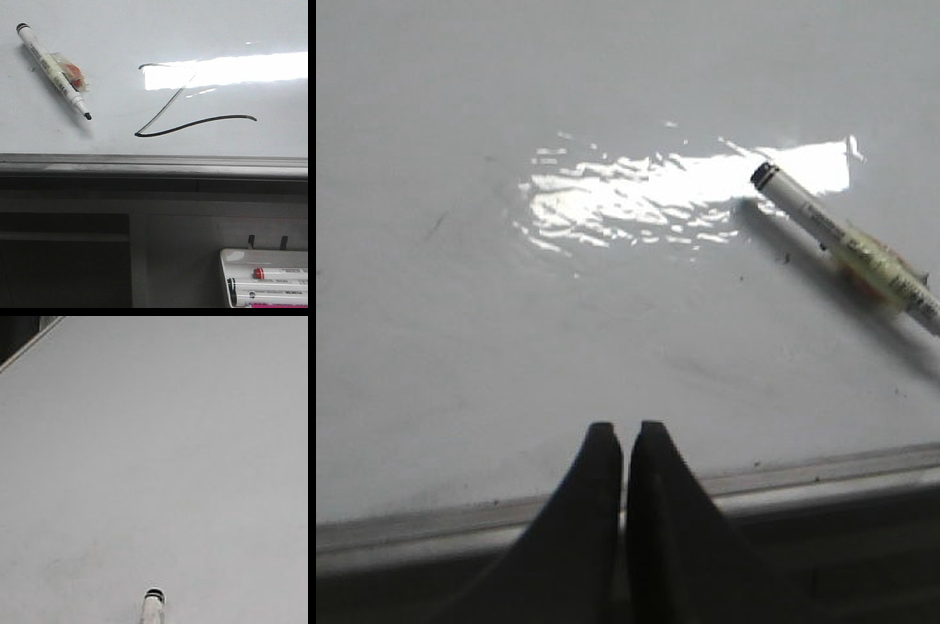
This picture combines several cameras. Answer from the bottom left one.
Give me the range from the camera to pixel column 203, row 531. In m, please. about 0.562 m
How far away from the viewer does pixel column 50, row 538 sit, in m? about 0.661 m
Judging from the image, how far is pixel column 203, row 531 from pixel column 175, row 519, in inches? about 1.5 in
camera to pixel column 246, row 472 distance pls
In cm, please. about 58.9 cm
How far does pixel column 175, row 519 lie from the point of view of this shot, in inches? about 23.3 in
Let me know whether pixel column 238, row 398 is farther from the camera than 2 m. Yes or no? no
